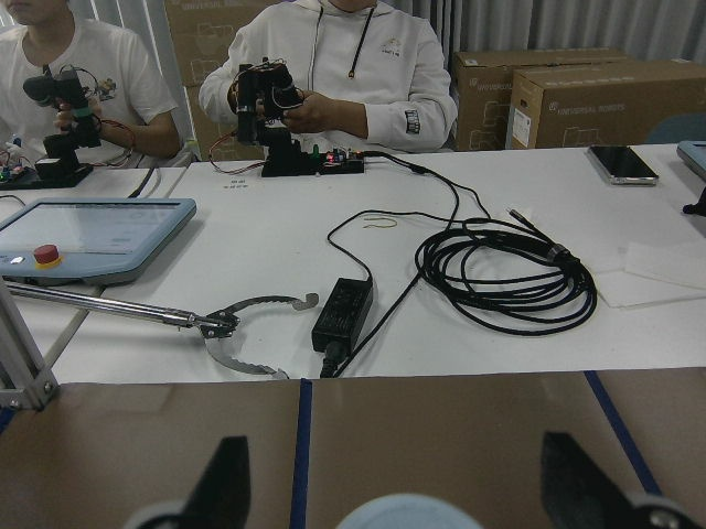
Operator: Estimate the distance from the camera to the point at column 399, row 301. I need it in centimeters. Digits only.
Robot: 63.8
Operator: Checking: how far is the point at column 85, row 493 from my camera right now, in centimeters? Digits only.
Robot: 35.5
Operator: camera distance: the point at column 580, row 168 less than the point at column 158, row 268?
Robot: no
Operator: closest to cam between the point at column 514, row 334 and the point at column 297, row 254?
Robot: point at column 514, row 334
